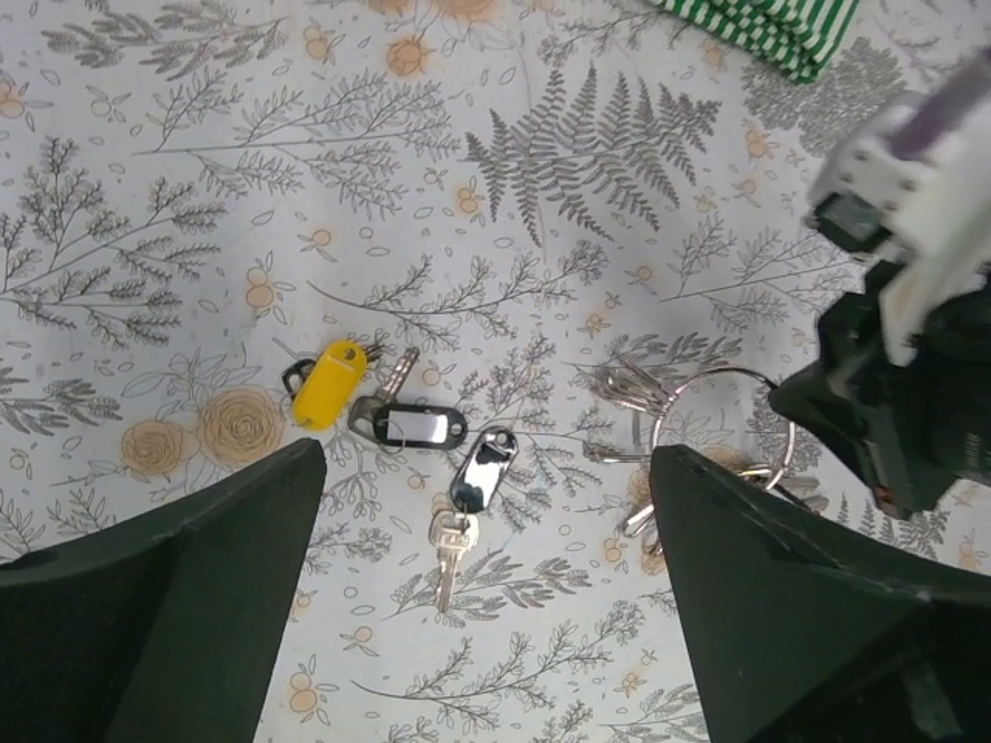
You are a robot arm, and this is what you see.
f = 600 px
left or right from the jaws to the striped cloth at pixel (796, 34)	right
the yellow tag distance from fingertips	169 mm
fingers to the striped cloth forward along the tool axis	285 mm
